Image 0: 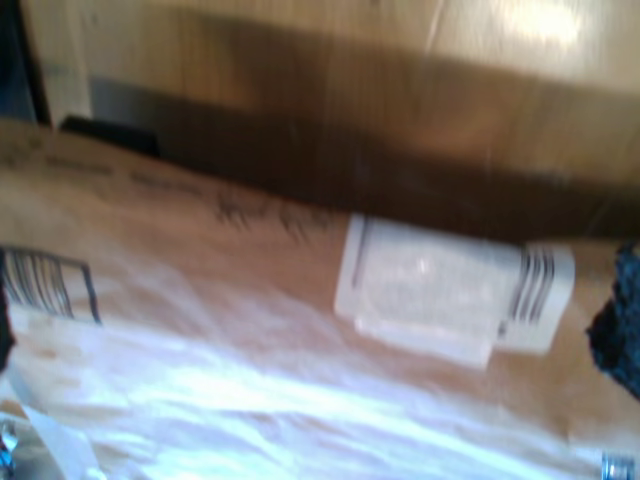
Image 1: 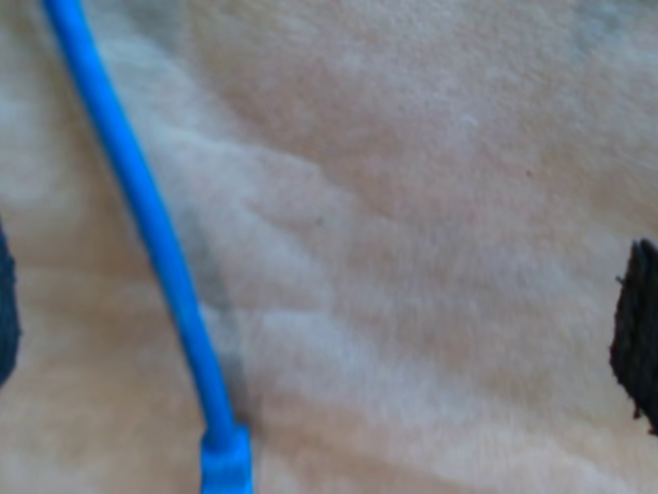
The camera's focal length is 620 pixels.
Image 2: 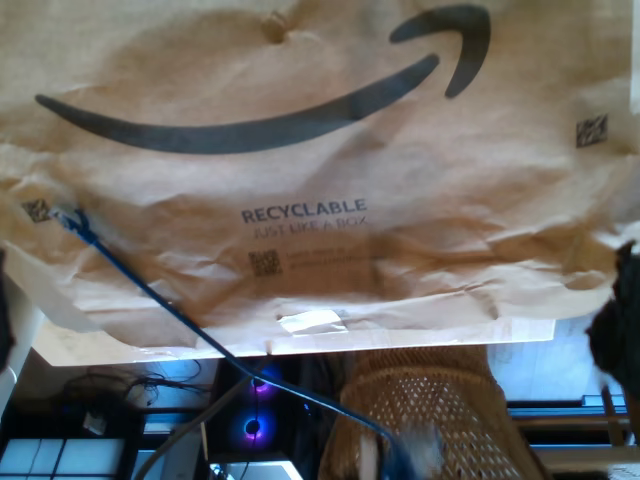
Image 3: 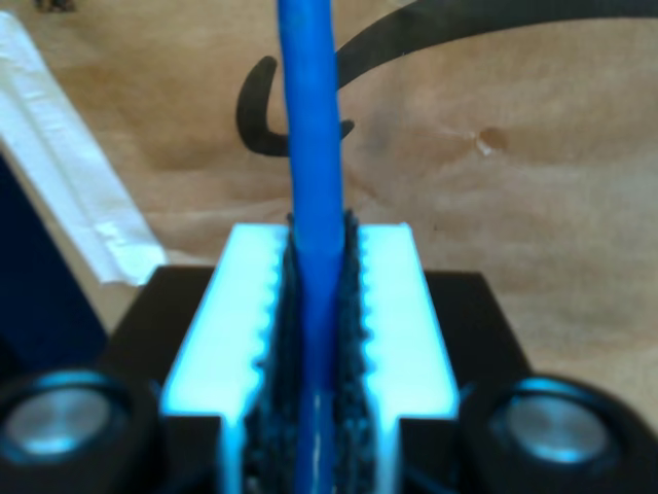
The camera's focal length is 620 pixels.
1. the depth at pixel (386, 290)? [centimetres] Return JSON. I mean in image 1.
{"answer_cm": 19.8}
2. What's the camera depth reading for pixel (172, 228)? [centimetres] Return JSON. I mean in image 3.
{"answer_cm": 33.3}
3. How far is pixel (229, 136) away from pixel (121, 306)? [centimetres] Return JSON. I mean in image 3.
{"answer_cm": 14.4}
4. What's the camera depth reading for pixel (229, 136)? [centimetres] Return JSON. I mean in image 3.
{"answer_cm": 29.1}
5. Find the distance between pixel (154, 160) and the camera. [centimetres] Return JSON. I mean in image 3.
{"answer_cm": 30.5}
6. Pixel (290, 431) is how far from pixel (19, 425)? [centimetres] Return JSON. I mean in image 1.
{"answer_cm": 8.2}
